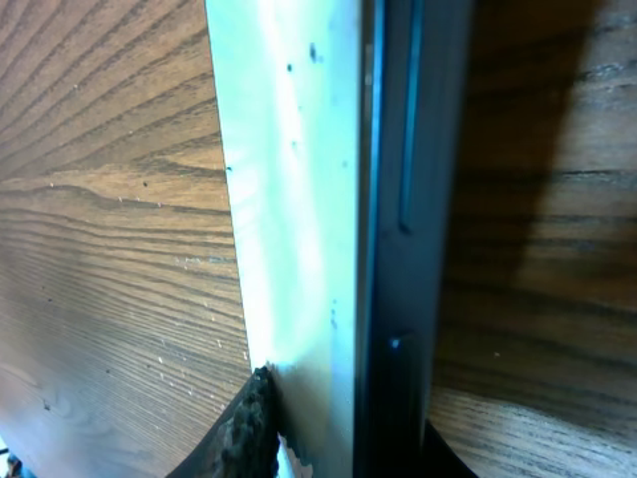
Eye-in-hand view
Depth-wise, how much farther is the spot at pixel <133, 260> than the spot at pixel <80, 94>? By about 0.9 inches.
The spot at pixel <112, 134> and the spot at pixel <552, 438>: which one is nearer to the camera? It looks like the spot at pixel <552, 438> is nearer.
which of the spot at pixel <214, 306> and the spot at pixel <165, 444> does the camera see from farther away Farther: the spot at pixel <165, 444>
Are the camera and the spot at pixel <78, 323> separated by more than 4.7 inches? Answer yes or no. yes
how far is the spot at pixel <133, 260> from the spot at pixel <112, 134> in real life Best guess: 1.9 inches.
